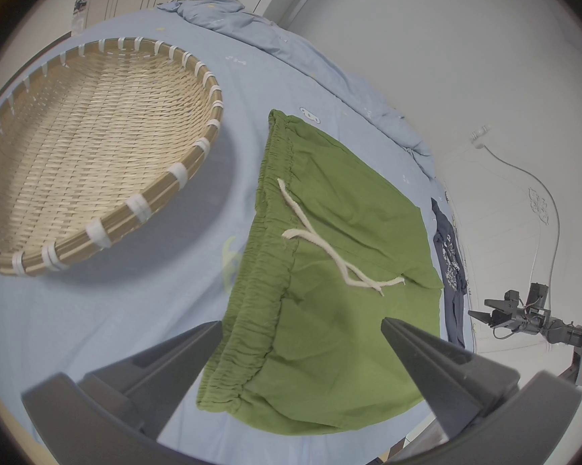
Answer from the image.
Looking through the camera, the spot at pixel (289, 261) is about 5.7in away.
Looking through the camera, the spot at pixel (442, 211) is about 28.3in away.
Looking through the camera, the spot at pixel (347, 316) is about 6.4in away.
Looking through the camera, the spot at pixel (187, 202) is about 6.1in away.
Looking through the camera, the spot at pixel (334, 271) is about 6.5in away.
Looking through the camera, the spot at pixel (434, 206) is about 22.9in away.
